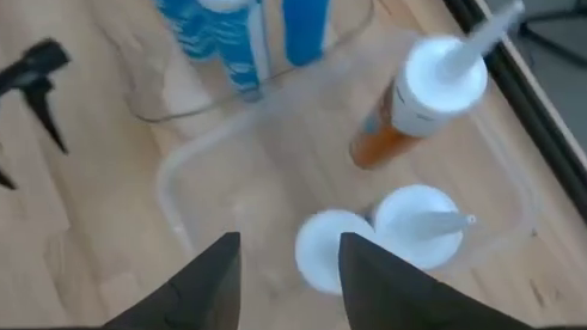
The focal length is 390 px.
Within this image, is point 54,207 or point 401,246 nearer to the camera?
point 401,246

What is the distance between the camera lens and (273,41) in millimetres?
482

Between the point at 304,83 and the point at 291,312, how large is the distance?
26.7cm

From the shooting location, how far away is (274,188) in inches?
17.72

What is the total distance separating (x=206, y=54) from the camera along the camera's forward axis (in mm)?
455

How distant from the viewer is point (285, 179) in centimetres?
45.2

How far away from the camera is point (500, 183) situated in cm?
45.1

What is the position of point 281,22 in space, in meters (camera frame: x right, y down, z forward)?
(-0.016, -0.176, 0.485)

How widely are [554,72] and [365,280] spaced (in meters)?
1.533

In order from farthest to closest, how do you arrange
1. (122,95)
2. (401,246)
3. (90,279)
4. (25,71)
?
(122,95) > (90,279) > (25,71) > (401,246)

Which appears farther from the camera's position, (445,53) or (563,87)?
(563,87)

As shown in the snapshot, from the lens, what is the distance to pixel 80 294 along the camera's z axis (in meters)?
0.427

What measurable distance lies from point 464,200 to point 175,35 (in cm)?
36.6

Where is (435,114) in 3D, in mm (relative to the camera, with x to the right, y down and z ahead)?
(85, -30, 244)

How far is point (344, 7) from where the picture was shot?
490 mm

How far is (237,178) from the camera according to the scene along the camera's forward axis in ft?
1.483

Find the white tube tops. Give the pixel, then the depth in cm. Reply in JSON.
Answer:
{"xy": [421, 224], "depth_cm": 21.6}

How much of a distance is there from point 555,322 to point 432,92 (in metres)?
0.338
